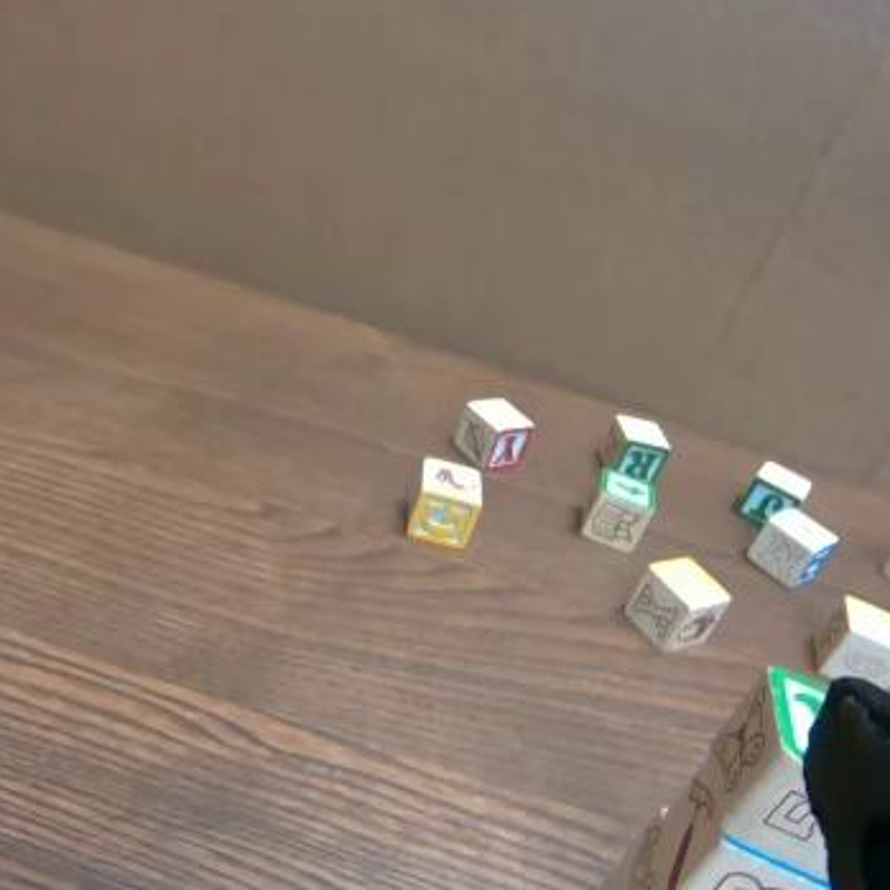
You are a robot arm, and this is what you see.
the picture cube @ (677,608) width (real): 41 millimetres
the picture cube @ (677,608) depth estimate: 381 millimetres
